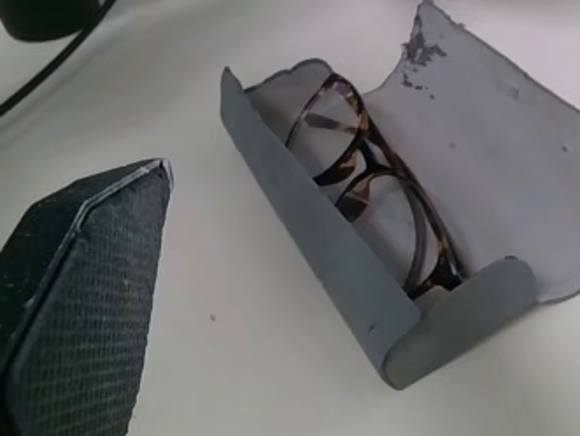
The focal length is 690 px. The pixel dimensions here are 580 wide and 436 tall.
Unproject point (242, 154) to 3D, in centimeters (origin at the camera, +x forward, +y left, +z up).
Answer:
(30.8, 2.0, 2.8)

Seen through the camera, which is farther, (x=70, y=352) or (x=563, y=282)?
(x=563, y=282)

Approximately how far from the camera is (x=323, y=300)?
9.98 inches

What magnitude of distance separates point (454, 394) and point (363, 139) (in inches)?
4.70

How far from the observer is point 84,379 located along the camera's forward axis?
2.87 inches

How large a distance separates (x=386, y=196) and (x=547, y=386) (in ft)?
0.314

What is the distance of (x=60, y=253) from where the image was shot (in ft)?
0.233

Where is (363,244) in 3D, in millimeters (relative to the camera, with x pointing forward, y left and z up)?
(235, -25, -9)

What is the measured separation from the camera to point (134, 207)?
0.089 metres

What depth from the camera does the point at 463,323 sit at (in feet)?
0.739

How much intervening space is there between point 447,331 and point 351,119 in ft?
0.376

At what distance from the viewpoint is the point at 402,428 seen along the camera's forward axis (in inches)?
8.40

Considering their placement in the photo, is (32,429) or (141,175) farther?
(141,175)

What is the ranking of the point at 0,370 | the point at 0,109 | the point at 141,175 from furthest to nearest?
the point at 0,109
the point at 141,175
the point at 0,370

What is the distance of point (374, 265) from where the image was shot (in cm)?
23.0

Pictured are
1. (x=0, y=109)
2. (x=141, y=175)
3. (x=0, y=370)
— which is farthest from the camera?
(x=0, y=109)

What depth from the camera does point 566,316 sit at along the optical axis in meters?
0.229

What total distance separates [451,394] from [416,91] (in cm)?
15.5

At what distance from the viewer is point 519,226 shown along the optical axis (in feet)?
0.846

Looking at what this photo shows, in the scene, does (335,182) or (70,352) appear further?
(335,182)

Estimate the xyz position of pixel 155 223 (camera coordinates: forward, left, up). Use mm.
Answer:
(98, 18, -1)

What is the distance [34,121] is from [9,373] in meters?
0.330

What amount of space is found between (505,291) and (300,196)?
84 mm
